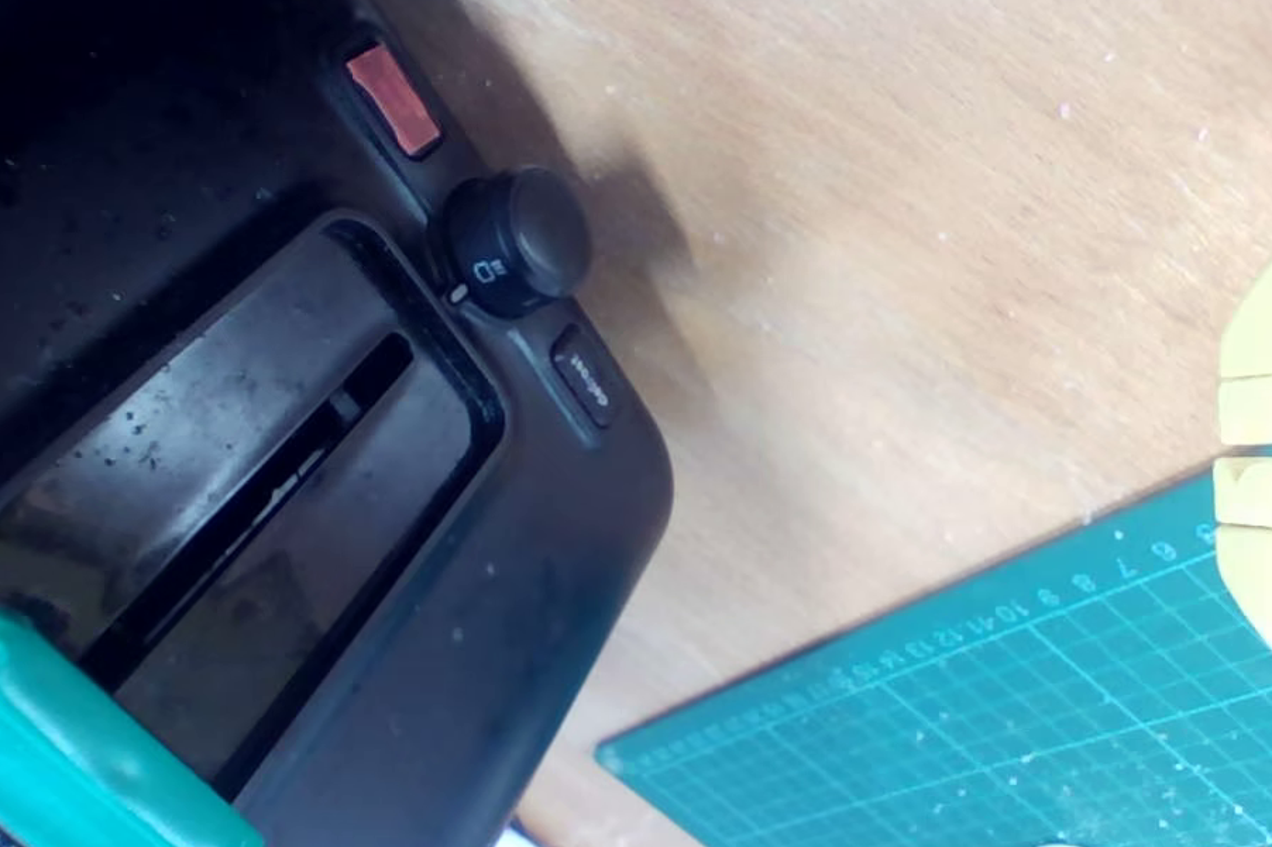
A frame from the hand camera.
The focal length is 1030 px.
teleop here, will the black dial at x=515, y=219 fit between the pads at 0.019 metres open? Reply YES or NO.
NO
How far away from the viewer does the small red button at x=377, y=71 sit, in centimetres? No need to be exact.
roughly 26 centimetres
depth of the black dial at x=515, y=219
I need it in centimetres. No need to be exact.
roughly 26 centimetres
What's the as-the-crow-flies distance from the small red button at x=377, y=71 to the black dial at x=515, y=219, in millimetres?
roughly 49 millimetres
